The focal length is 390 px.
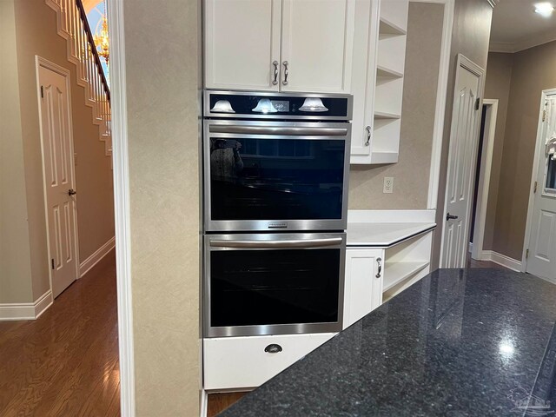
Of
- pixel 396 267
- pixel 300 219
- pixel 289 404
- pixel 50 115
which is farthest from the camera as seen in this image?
pixel 50 115

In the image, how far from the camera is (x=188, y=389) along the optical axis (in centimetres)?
185

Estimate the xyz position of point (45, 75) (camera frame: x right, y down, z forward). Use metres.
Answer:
(-1.97, -1.13, 3.30)

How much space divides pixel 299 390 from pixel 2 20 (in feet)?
11.1

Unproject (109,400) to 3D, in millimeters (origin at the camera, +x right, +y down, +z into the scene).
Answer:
(-940, 1071, 2180)

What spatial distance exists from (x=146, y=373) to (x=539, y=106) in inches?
187

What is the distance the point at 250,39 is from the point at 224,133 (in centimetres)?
51

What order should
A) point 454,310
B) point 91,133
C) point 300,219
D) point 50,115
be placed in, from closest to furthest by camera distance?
point 454,310
point 300,219
point 50,115
point 91,133

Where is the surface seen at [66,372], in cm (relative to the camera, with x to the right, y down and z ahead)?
(-132, 102, 243)

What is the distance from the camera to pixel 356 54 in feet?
7.42

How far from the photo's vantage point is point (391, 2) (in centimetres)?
246

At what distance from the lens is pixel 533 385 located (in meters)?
0.76

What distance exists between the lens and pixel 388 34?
8.59ft

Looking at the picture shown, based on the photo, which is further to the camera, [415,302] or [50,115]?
[50,115]

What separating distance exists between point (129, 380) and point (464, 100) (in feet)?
10.5

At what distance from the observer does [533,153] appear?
14.7 ft

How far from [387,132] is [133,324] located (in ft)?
6.56

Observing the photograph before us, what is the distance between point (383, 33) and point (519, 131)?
300cm

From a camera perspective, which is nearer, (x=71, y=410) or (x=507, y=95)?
(x=71, y=410)

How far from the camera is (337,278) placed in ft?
6.98

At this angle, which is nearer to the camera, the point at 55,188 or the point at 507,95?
the point at 55,188

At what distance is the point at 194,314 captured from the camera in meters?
1.80

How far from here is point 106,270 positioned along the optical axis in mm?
4410
